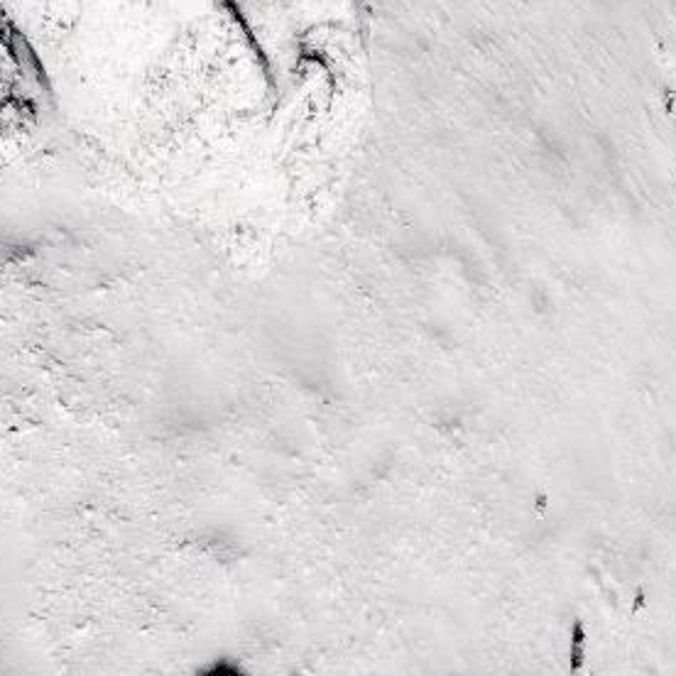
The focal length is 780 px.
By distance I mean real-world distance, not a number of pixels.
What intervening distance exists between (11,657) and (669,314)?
1272 centimetres

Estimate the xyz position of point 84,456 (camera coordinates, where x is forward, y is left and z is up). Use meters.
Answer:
(6.63, 2.17, -0.99)

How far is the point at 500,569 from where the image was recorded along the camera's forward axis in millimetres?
10343

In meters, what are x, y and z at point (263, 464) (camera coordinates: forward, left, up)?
(7.96, 0.78, -1.23)

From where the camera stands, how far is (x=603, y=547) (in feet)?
39.5

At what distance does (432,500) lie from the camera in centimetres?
966

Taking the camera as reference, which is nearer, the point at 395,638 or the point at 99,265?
the point at 99,265

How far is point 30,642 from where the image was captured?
6.10 metres

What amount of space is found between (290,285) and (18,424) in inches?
133

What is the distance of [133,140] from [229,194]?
1.08 m

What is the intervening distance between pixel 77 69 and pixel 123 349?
8.20ft

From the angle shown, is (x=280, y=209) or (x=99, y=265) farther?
(x=280, y=209)

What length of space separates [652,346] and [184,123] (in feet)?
34.4

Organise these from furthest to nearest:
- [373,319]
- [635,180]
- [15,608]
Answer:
[635,180], [373,319], [15,608]

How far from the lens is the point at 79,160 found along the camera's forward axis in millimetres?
7048

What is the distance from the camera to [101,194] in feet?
23.3

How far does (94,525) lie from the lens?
6.61 meters

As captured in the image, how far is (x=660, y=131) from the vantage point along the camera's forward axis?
16006 mm

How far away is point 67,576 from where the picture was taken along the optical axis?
6.38 meters

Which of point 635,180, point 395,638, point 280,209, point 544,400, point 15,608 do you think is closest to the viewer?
point 15,608

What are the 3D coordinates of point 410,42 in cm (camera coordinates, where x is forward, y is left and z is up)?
(1098, -101, 425)

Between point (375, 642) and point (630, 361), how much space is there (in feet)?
23.8

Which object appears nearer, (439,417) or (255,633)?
(255,633)
